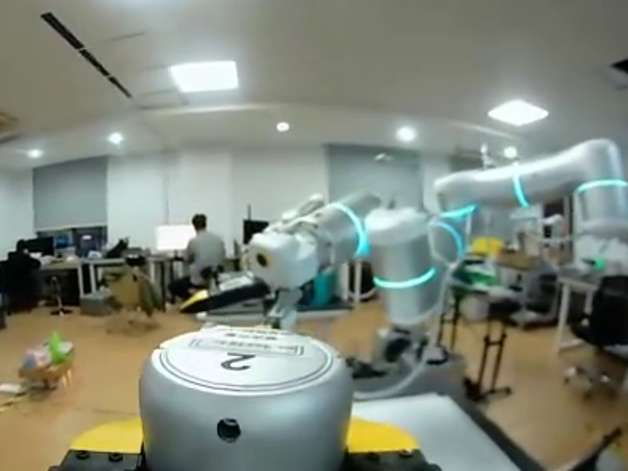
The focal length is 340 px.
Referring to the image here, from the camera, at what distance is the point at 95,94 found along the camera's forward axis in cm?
275.3

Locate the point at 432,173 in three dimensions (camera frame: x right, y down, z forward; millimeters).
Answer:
(1903, -1012, 5132)

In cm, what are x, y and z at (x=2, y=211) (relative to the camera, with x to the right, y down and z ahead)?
(-475.0, -56.4, 360.4)

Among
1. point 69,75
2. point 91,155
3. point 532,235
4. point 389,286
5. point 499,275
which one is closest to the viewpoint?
point 389,286

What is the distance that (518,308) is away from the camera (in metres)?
3.75

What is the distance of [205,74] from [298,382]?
10.926ft

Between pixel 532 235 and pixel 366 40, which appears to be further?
pixel 532 235

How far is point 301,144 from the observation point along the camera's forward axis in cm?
495.9

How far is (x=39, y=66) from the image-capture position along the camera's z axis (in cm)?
185.4

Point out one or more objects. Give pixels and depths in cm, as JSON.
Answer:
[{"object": "probe", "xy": [243, 457], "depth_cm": 5.3}]

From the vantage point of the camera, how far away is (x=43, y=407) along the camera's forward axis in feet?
4.83

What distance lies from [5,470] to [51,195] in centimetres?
475.6

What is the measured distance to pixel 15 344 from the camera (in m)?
2.40

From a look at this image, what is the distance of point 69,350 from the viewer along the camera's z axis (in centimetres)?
199.9

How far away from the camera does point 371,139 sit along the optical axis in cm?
506.9

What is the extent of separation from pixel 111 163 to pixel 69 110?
1.65m

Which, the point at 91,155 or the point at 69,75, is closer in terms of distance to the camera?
the point at 69,75

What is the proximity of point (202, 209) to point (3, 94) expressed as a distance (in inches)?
124.29
